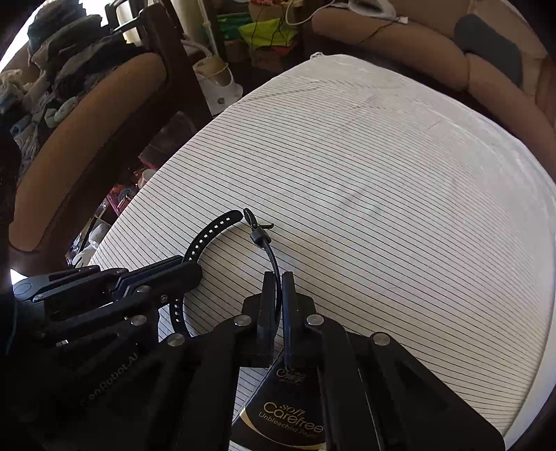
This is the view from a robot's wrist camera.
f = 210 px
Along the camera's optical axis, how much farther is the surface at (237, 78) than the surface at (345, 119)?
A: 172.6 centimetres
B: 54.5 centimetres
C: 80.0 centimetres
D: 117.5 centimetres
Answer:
C
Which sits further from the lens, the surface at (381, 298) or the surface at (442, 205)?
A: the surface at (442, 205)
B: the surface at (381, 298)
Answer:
A
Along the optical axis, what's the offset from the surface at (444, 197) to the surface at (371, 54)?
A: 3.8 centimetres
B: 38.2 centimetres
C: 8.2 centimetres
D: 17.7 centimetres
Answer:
B
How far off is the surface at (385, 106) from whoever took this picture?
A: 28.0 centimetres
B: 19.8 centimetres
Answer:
B
